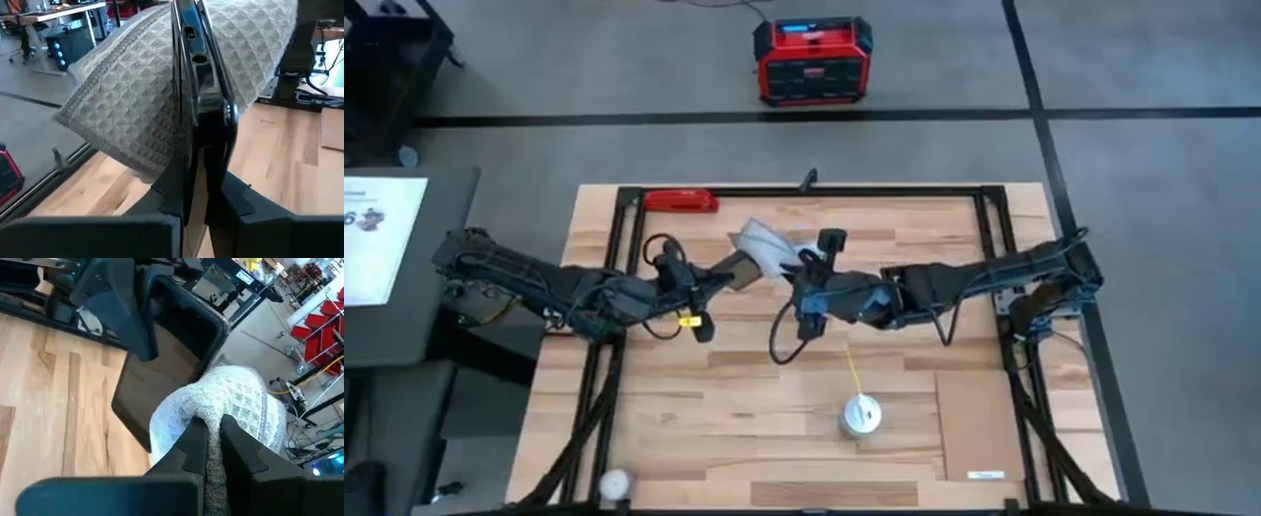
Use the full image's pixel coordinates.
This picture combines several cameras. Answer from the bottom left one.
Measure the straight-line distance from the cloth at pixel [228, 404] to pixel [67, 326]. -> 483 mm
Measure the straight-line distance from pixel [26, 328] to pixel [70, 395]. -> 165 mm
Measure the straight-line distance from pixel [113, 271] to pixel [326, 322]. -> 4054 mm
